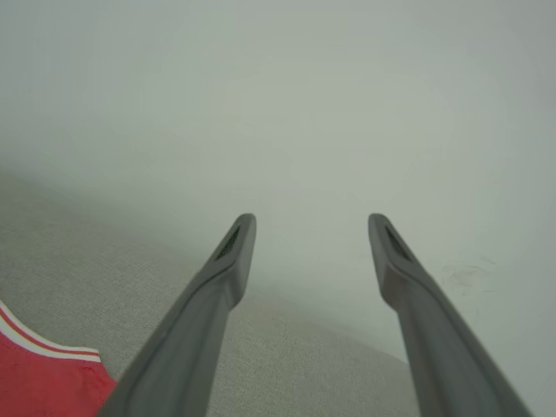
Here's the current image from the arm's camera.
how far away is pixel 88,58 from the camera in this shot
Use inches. That's 22.5 inches.
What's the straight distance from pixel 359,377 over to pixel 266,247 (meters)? About 0.302 meters, straight-line.
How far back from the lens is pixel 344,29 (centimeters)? Around 44.2 centimeters.
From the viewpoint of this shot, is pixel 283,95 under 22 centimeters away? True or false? False
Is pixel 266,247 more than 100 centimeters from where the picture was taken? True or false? False
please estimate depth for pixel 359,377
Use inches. The depth is 14.4 inches.
